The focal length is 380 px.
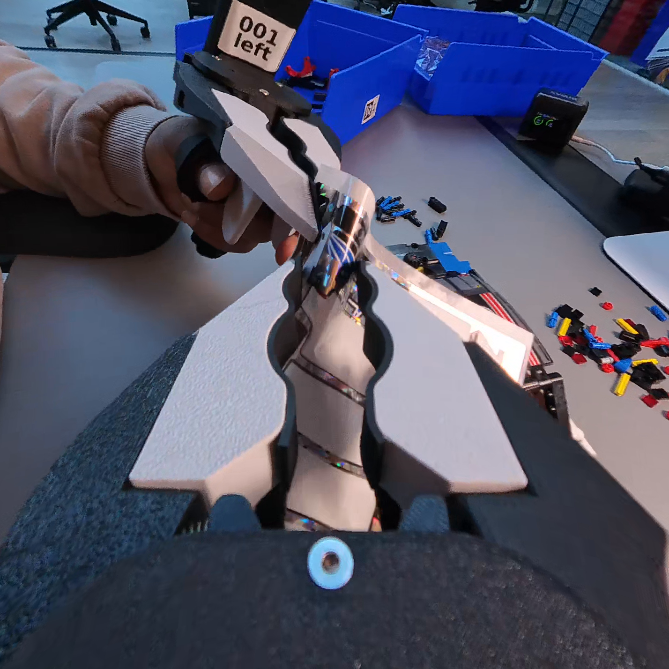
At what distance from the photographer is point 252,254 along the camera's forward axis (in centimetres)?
33.3

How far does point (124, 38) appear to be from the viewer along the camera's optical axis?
8.126ft

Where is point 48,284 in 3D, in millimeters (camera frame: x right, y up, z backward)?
(-220, 40, -287)

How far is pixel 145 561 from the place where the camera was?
0.053 metres

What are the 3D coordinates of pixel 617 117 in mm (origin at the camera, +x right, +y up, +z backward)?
(2060, 1594, -2621)

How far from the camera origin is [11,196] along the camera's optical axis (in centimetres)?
32.2

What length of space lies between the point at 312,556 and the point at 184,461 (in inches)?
1.12

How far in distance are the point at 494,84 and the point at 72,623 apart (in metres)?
0.709

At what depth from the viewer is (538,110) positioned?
53.2 centimetres

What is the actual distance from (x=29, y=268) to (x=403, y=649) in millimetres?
361

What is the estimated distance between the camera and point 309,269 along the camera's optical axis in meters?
0.136

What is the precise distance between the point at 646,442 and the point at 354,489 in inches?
9.36

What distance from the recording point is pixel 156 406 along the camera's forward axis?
78 millimetres

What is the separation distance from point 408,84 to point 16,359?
0.627 metres

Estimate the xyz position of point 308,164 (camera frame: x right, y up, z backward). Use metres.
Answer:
(-0.013, 0.079, -0.166)

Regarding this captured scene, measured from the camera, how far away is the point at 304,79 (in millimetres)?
569

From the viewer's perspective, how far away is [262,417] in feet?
0.249
